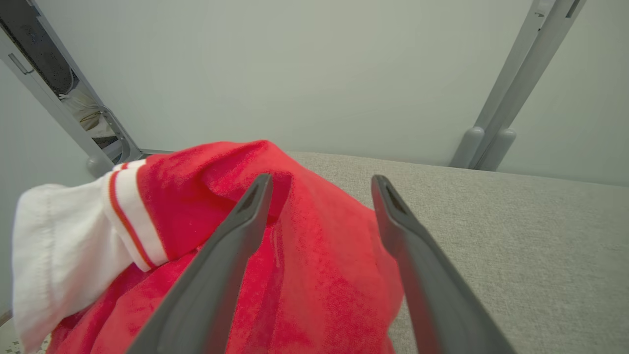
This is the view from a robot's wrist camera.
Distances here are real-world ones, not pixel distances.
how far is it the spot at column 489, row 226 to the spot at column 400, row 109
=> The spot at column 489, row 226 and the spot at column 400, row 109 are 14in apart.
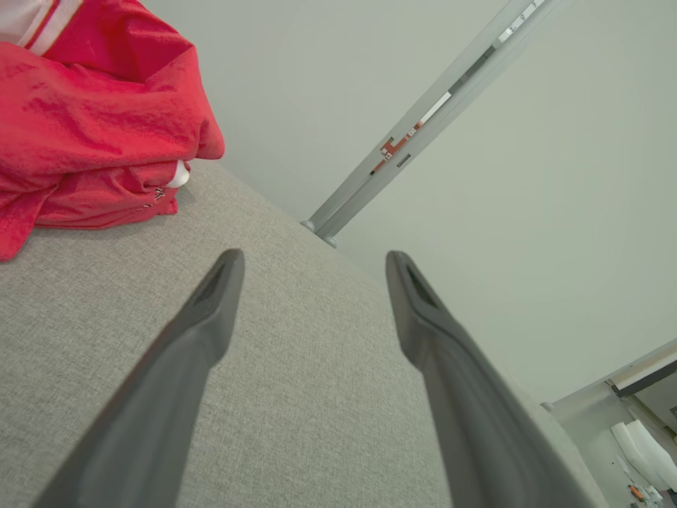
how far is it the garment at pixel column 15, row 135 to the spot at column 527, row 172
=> The garment at pixel column 15, row 135 and the spot at column 527, row 172 are 33in apart.
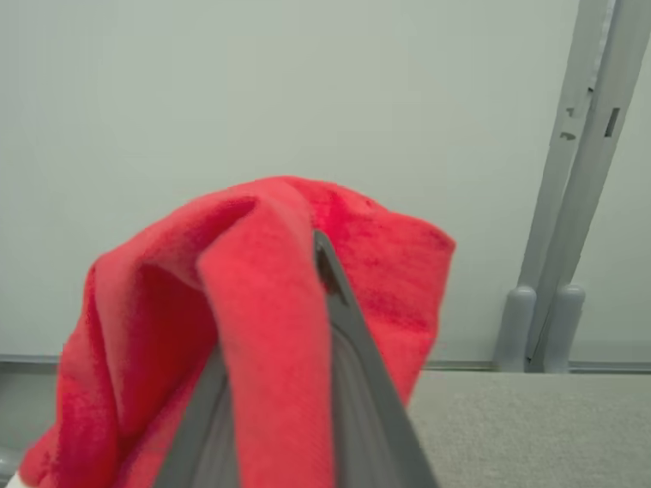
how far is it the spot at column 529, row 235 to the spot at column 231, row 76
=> The spot at column 529, row 235 and the spot at column 231, row 76 are 17in apart.
